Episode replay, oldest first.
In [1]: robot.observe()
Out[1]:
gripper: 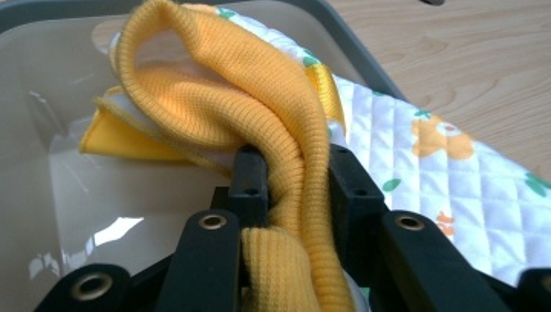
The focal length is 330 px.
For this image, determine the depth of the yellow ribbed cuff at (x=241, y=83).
10.1 cm.
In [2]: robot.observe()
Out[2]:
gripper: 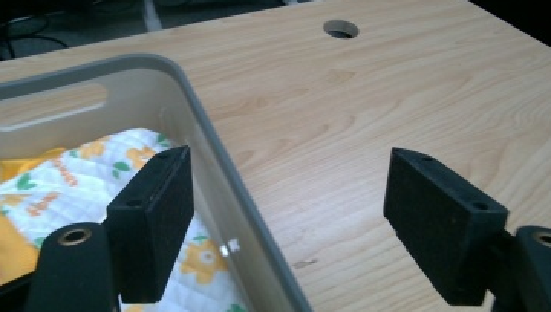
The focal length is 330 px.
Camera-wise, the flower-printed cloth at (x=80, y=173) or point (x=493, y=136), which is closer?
The flower-printed cloth at (x=80, y=173).
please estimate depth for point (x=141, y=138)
25.5 cm.
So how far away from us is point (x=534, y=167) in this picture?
33.0 cm.
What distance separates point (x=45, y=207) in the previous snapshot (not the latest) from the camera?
17.9 cm.
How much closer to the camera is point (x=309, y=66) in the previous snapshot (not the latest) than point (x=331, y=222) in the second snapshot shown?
15.2 cm.
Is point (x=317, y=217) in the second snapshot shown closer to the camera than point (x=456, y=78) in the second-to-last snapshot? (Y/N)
Y.
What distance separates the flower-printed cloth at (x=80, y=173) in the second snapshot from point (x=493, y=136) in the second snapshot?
38.6 cm.
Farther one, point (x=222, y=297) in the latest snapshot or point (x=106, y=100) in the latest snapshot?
Point (x=106, y=100) in the latest snapshot.
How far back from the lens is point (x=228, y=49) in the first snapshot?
9.8 cm.
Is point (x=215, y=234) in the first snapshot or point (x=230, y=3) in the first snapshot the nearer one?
Point (x=215, y=234) in the first snapshot.
